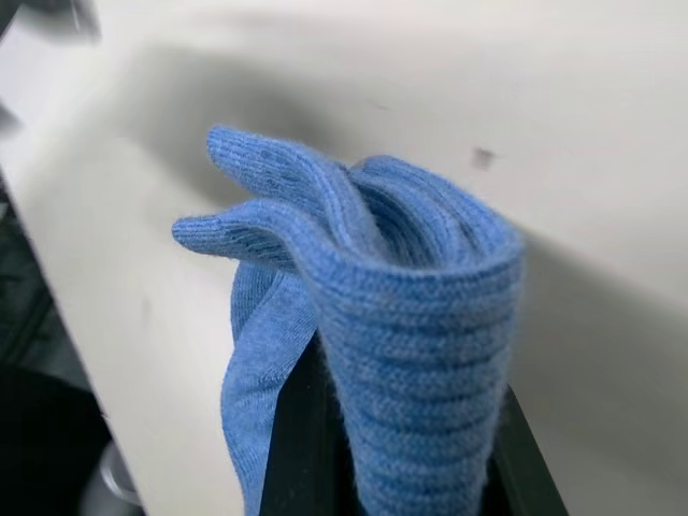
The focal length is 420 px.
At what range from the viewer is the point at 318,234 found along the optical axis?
5.7 centimetres

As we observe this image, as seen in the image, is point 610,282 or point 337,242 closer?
point 337,242

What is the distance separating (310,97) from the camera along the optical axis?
17.4 cm

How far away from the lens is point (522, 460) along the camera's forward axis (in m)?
0.061

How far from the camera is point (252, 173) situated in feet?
0.262

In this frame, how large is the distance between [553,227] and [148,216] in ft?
0.576

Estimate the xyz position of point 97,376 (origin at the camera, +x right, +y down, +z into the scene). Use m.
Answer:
(-0.110, 0.054, 0.185)

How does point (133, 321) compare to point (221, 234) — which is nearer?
point (221, 234)

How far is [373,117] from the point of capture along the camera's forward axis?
6.11 inches

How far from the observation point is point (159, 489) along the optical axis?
0.150 meters

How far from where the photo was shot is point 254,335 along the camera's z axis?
4.18 inches

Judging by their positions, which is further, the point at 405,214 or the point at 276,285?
the point at 276,285

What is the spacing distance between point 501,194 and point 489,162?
0.037 feet

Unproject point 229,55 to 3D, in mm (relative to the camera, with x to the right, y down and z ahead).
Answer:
(-58, -101, 211)

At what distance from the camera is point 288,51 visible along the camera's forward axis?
19.0cm

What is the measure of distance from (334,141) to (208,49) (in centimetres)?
11.4

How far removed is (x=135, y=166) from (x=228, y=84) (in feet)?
0.222
